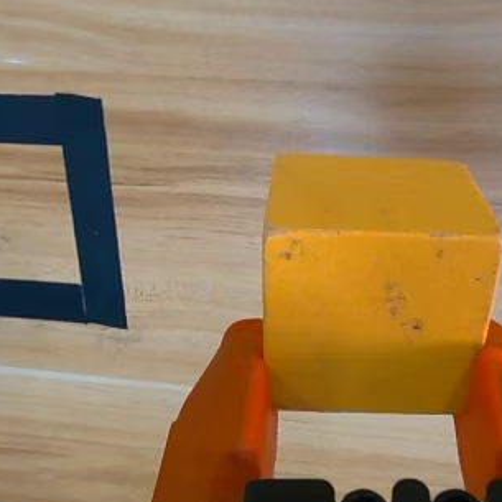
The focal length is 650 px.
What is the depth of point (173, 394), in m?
0.308
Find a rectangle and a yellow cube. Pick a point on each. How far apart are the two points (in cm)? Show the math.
Rectangle: at (5, 206), depth: about 28.0 cm
Yellow cube: at (379, 285), depth: about 12.0 cm
Difference in the image plane: about 15.7 cm
Depth difference = 28.0 - 12.0 = 16.0 cm
Distance = sqrt(difference in the image plane^2 + depth difference^2) = sqrt(15.7^2 + 16.0^2) = 22.4 cm
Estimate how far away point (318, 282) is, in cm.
11.9
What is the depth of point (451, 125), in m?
0.238
